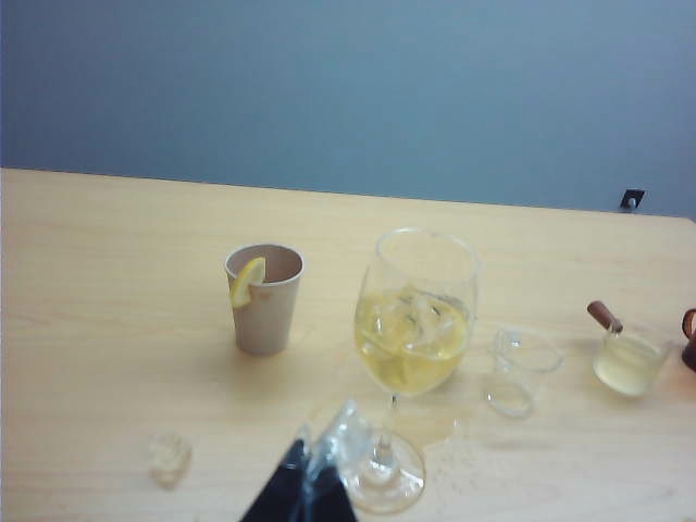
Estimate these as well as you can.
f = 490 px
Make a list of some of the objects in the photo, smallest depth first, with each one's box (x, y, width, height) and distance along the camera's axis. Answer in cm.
wine glass: [344, 228, 136, 285], 31.0 cm
lemon slice: [229, 257, 36, 51], 42.9 cm
beige paper cup: [224, 244, 79, 111], 46.7 cm
clear glass cup: [484, 327, 79, 91], 54.4 cm

